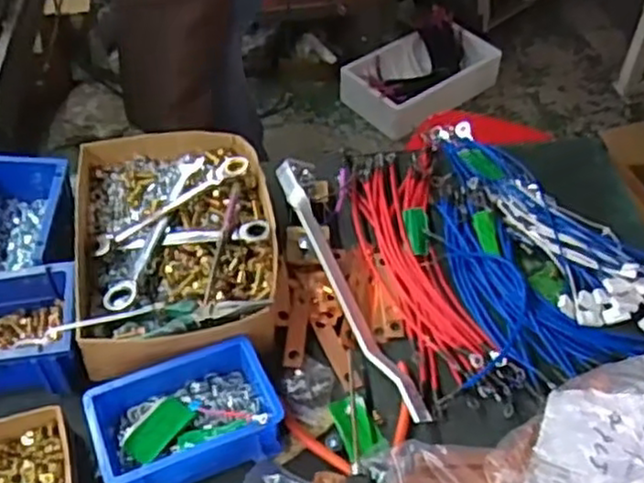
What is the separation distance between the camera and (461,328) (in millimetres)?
707

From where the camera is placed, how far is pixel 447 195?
0.822 metres

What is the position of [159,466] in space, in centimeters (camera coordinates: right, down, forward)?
(-12.7, 17.6, 56.2)

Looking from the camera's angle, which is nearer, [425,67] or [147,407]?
[147,407]

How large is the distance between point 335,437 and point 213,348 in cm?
13.6

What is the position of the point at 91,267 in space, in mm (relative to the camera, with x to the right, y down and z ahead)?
(-234, 26, 729)

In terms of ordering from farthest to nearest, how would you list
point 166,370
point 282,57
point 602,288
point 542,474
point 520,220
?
point 282,57 > point 520,220 > point 602,288 > point 166,370 > point 542,474

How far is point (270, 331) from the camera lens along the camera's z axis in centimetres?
68.5

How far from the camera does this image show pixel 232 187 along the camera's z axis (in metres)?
0.764

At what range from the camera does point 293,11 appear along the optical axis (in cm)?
207.3

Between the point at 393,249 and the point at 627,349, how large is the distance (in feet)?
0.821

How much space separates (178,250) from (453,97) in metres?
1.582

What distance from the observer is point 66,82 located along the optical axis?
2148 millimetres

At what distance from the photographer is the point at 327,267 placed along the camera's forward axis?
72.8cm

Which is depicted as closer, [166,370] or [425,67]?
[166,370]

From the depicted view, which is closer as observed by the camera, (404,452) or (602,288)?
(404,452)

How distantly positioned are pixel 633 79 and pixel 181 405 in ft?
6.142

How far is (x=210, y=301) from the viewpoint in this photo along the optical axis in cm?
66.8

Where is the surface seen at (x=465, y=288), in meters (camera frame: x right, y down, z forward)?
(0.148, 0.049, 0.744)

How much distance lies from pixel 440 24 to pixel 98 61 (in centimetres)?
105.1

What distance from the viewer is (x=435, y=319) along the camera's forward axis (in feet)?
2.348

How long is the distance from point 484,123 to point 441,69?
821mm

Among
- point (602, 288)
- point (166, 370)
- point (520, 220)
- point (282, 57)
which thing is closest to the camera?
point (166, 370)
